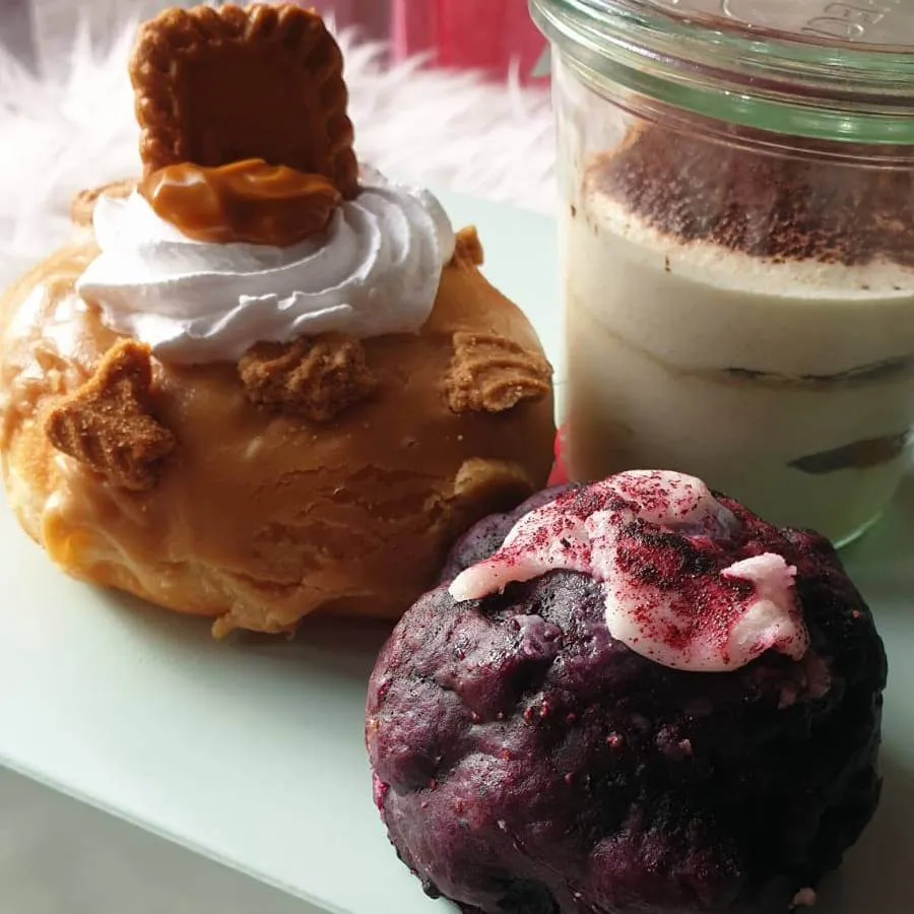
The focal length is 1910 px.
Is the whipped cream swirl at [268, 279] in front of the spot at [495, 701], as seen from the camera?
no
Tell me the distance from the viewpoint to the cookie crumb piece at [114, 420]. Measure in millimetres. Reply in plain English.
The cookie crumb piece at [114, 420] sits 268 millimetres from the camera.
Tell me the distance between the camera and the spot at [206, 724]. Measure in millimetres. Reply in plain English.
The camera is separated from the spot at [206, 724] by 278 millimetres.
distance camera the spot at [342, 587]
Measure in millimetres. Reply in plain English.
The z-distance from the camera to the spot at [342, 587] is 279 millimetres.
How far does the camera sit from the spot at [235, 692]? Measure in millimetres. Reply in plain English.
The camera depth at the spot at [235, 692] is 282 millimetres.
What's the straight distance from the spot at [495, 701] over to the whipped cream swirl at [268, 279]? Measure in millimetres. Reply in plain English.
Measured in 3D, the distance from the spot at [495, 701] to the whipped cream swirl at [268, 279] is 74 millimetres.
